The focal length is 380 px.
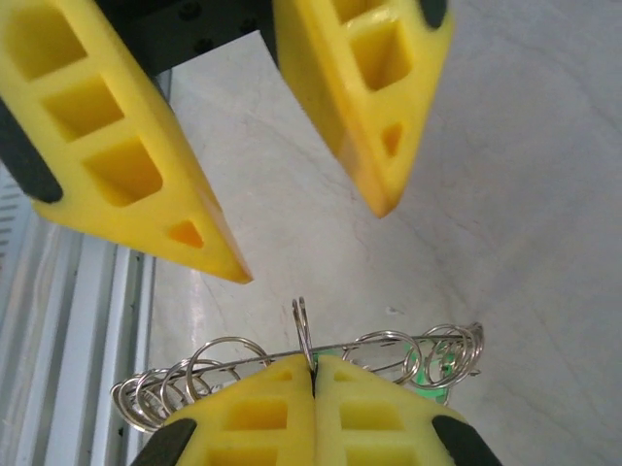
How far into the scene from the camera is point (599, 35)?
0.332 metres

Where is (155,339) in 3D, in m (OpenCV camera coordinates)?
(-0.102, 0.071, 0.257)

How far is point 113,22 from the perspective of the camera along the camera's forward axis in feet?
0.315

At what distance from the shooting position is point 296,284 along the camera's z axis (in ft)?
0.863

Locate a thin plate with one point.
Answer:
(389, 342)

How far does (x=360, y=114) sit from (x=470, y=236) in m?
0.221

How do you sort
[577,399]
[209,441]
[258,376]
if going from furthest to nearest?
1. [577,399]
2. [258,376]
3. [209,441]

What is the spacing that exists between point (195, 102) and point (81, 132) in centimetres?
30.1

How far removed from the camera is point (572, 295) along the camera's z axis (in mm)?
242

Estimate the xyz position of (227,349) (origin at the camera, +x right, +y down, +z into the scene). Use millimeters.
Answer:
(-51, 76, 249)

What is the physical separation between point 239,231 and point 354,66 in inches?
8.84

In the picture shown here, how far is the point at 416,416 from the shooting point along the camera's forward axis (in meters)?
0.063

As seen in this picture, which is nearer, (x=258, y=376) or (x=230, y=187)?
(x=258, y=376)

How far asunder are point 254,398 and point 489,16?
0.412 metres

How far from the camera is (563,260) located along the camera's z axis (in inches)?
9.91

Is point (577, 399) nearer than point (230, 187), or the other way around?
point (577, 399)

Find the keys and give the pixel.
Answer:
(430, 375)

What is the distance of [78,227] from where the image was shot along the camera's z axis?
0.218ft

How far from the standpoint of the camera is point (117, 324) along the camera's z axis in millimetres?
264
